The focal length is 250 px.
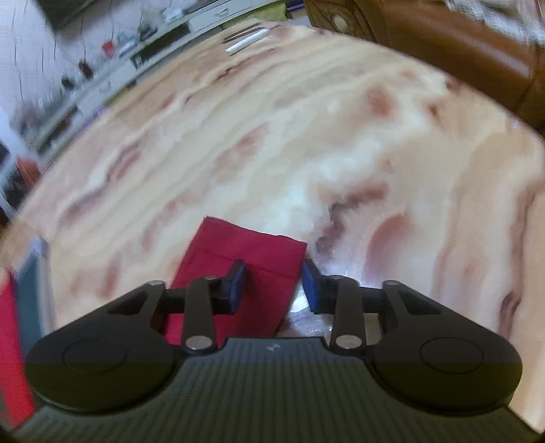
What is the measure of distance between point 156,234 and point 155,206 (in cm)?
2.8

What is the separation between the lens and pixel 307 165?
19.0cm

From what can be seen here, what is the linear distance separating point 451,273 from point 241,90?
0.814 ft

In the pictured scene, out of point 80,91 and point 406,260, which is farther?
point 80,91

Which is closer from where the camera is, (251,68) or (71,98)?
(251,68)

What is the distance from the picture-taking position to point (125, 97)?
14.54 inches

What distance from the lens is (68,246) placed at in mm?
211

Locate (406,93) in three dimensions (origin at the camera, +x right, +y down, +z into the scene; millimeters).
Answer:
(137, -120, 219)

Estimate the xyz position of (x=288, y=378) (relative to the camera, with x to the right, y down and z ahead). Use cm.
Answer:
(0.3, 3.6, 4.5)

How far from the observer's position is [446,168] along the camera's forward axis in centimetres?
17.0

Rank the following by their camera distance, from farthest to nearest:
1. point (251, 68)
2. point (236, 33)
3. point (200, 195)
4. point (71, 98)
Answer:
point (71, 98)
point (236, 33)
point (251, 68)
point (200, 195)

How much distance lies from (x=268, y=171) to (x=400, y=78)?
0.636 feet

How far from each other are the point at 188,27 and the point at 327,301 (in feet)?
5.818

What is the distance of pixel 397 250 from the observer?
6.02 inches

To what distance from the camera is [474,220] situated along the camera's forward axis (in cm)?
14.3

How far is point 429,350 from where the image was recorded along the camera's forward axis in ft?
0.155

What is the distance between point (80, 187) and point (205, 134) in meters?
0.201

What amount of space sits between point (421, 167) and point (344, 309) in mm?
156

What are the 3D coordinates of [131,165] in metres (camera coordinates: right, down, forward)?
(-0.153, -0.047, 0.239)

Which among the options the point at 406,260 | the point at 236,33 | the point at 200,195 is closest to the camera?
the point at 406,260

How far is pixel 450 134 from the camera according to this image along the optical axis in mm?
183

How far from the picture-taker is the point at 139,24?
1.256 m

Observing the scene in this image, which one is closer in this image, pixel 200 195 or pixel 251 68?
pixel 200 195
